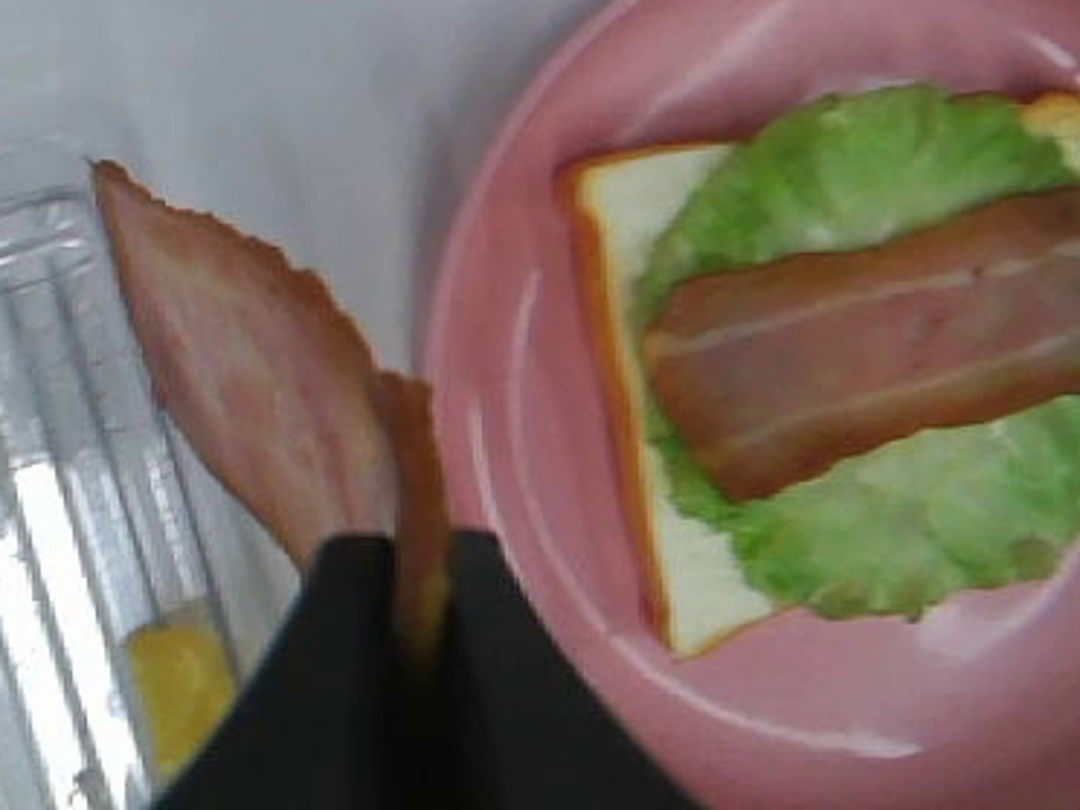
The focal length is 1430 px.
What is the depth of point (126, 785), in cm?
31.6
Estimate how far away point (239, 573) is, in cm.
32.0
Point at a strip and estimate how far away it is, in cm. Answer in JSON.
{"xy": [794, 364], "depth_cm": 30.3}
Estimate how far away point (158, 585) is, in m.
0.317
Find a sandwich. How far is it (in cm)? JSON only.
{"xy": [904, 329], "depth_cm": 30.9}
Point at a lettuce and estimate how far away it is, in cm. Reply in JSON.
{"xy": [921, 518], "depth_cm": 31.3}
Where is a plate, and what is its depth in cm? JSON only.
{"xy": [884, 750], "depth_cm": 33.4}
